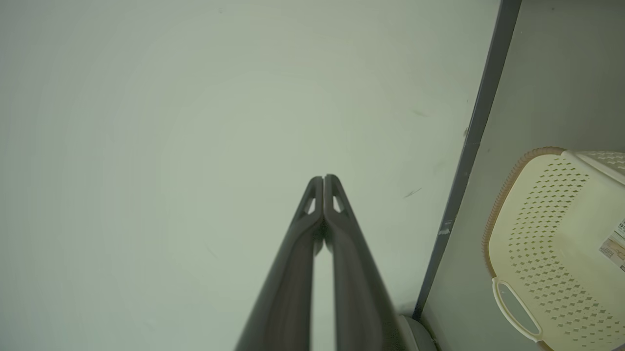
the surface at (383, 102) depth from viewpoint: 21.3 inches
distance camera to the surface at (572, 293): 15.4 inches
greater camera distance (the surface at (224, 325), the surface at (357, 66)): the surface at (224, 325)
depth at the surface at (182, 323): 38.1 inches
distance from camera to the surface at (551, 14): 15.7 inches
3D distance between the surface at (551, 14) and the surface at (357, 66): 13.9 inches
